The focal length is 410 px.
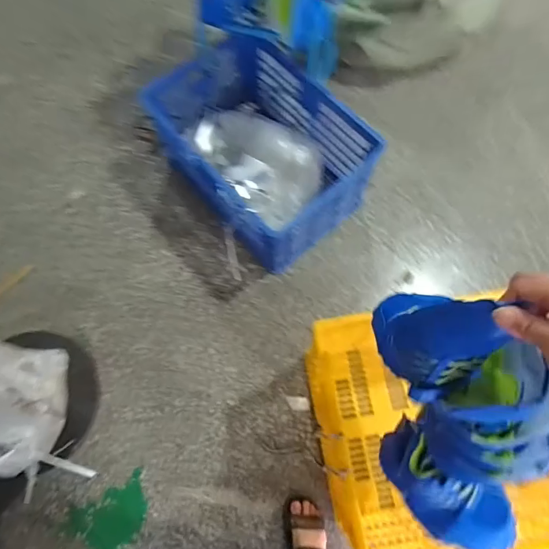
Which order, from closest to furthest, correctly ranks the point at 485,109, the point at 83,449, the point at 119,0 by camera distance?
the point at 83,449
the point at 485,109
the point at 119,0

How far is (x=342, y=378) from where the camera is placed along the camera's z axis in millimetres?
1202

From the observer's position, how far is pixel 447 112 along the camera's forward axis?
1.473m

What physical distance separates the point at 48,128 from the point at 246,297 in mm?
1082

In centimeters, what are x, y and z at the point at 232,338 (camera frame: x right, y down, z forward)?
(-12.7, 19.1, 123.4)

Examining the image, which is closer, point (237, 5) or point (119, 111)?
point (237, 5)

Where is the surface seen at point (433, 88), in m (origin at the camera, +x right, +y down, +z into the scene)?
(0.600, -0.703, 1.562)

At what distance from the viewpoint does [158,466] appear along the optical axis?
1.139 meters

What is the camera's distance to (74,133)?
1611mm

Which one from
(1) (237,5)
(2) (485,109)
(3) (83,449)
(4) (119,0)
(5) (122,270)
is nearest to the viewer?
(1) (237,5)

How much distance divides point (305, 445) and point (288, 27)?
3.710 ft

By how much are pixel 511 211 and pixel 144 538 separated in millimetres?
1491

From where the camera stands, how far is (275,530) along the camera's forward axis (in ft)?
3.554

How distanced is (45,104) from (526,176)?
70.83 inches

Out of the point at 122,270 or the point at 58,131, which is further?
the point at 58,131

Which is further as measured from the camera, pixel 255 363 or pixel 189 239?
pixel 189 239

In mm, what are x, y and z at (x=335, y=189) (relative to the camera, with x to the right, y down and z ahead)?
(180, -250, 1218)

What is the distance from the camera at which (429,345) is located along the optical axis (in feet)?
1.294

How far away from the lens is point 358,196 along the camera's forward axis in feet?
4.229

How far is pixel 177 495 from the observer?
1112 mm

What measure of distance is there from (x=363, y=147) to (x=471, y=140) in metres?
0.507

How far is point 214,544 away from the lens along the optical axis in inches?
42.64

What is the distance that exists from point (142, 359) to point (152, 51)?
4.228 feet
